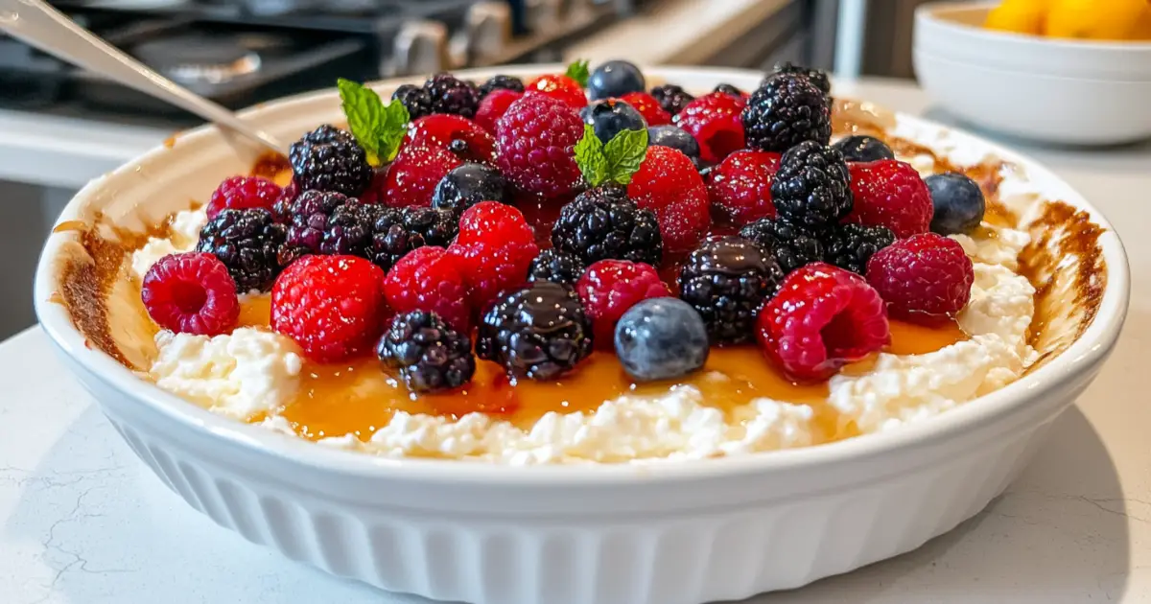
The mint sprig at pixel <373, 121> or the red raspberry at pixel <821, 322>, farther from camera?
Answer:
mint sprig
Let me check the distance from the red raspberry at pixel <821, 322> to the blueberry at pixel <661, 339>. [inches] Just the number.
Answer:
1.1
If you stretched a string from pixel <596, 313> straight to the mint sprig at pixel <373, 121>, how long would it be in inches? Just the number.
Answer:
3.5
